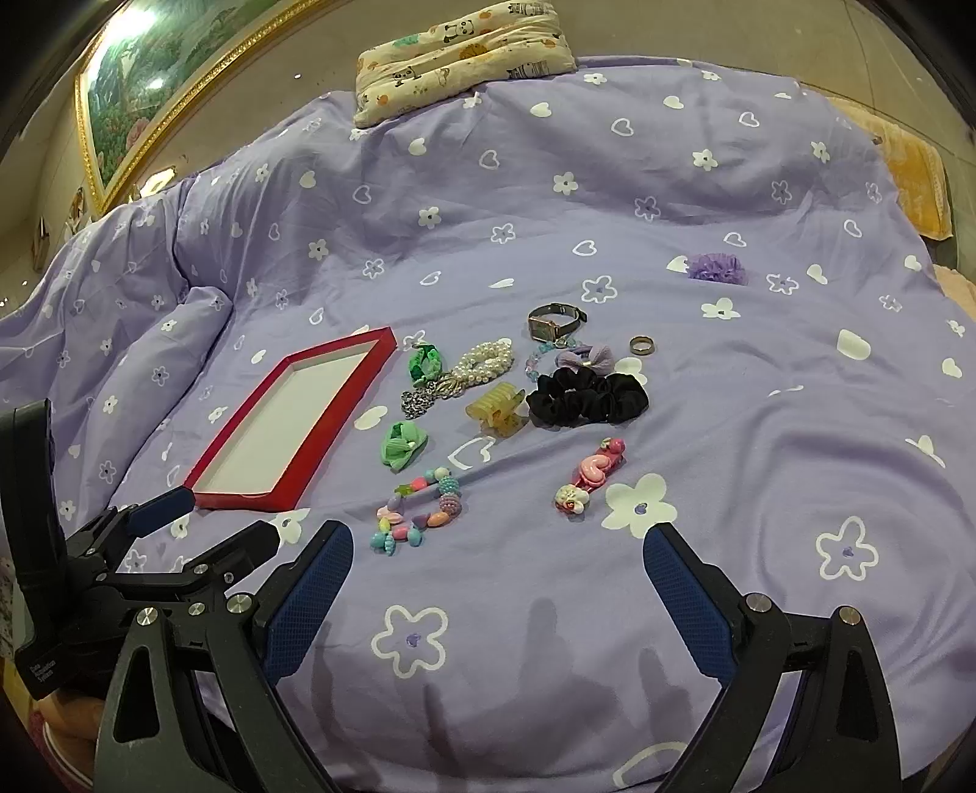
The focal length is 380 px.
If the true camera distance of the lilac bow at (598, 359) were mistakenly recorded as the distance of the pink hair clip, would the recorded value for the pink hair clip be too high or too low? Too high.
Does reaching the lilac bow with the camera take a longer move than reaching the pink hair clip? Yes.
